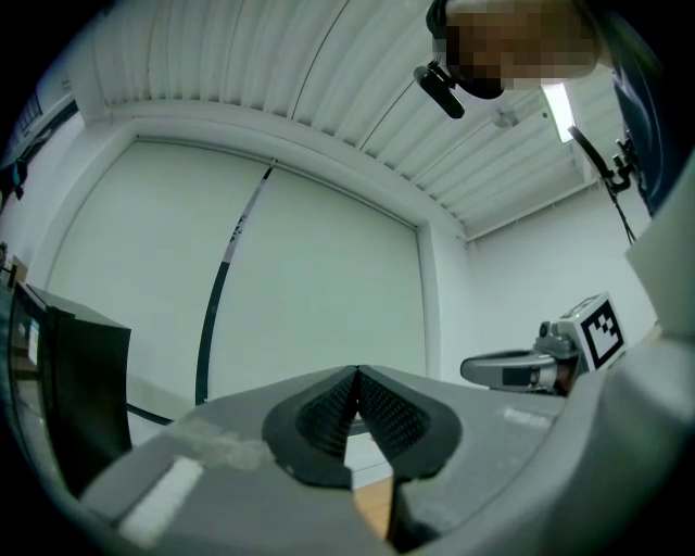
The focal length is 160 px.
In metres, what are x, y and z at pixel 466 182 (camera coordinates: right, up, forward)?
(1.346, 1.126, 1.491)

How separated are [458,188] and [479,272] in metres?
1.18

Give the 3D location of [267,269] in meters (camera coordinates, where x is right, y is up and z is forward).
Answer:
(-0.554, 0.069, 1.031)

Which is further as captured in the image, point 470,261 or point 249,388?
point 470,261

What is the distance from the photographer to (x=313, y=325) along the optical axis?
107.6cm

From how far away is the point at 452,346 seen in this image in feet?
4.46

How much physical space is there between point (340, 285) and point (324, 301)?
0.600 ft

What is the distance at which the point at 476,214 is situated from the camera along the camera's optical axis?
74.31 inches

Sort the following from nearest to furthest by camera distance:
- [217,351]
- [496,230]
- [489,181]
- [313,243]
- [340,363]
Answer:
[217,351]
[340,363]
[313,243]
[489,181]
[496,230]

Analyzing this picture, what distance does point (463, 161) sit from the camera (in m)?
1.26

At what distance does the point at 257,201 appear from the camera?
110.0 centimetres

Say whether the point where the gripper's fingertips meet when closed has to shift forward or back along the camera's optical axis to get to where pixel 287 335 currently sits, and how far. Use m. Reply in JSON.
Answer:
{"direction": "forward", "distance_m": 0.878}

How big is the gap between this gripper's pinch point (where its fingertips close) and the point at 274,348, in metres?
1.03

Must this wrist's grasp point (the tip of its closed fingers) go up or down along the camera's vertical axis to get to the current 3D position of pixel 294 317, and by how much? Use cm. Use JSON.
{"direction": "down", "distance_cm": 19.7}

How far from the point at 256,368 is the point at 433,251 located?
186.7cm

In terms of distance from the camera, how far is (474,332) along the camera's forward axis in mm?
1638

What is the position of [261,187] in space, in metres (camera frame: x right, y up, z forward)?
(-0.725, 0.759, 1.135)

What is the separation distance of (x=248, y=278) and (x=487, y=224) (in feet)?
9.36

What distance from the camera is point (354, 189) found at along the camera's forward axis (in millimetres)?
1510

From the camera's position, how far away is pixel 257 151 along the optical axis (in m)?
1.12

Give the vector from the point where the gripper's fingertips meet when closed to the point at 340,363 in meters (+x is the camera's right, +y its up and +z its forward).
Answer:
(-0.076, -0.539, 0.975)

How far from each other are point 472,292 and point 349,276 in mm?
1732

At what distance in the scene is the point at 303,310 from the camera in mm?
1075

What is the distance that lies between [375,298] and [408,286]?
0.44 m

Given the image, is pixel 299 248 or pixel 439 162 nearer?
pixel 299 248

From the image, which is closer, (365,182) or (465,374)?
(465,374)

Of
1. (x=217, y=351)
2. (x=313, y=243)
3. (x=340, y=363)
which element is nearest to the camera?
(x=217, y=351)
